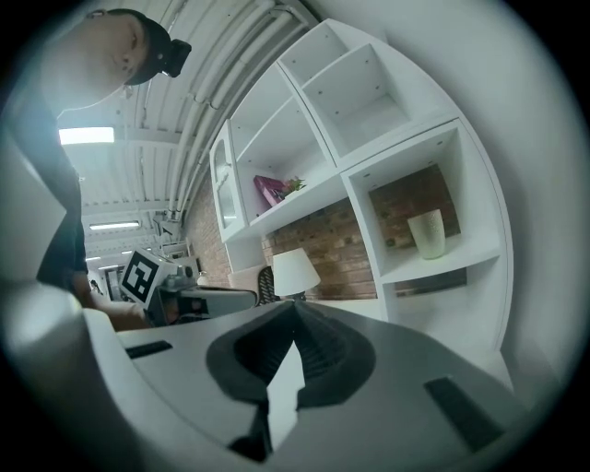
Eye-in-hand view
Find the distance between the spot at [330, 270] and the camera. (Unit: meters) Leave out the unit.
0.681
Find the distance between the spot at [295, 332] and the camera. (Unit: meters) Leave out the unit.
0.101
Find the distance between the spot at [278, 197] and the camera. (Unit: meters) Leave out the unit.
0.586
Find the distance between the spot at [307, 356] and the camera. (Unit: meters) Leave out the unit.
0.084
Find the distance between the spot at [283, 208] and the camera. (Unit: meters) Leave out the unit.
0.450
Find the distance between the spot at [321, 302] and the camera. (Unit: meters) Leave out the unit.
0.645
